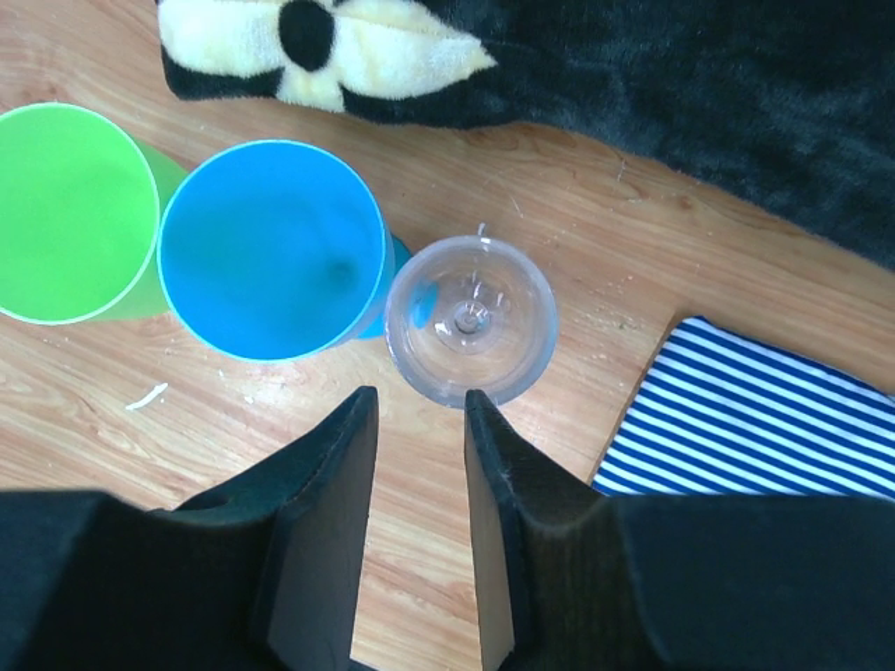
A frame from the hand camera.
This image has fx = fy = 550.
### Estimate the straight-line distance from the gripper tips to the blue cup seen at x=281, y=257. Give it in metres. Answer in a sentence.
The distance from the fingertips to the blue cup seen at x=281, y=257 is 0.150 m.

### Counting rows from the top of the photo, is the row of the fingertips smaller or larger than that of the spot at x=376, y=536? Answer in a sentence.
The row number is smaller for the fingertips.

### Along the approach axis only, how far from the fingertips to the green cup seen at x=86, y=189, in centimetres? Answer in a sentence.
The remaining forward travel before the fingers are even with the green cup seen at x=86, y=189 is 12.5 cm.

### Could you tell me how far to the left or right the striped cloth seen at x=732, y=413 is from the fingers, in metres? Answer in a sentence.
Centering the tool tip on the striped cloth seen at x=732, y=413 calls for a sideways translation of 0.188 m right.

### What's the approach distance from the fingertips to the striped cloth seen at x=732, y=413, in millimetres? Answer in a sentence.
Only counting the approach direction, the striped cloth seen at x=732, y=413 is forward of the fingertip plane by 100 mm.

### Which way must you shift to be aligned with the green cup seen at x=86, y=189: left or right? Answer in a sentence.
From the hand's current position, the green cup seen at x=86, y=189 is to the left.

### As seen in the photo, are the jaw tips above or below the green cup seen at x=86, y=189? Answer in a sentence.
The jaw tips appear below the green cup seen at x=86, y=189 in the photo.

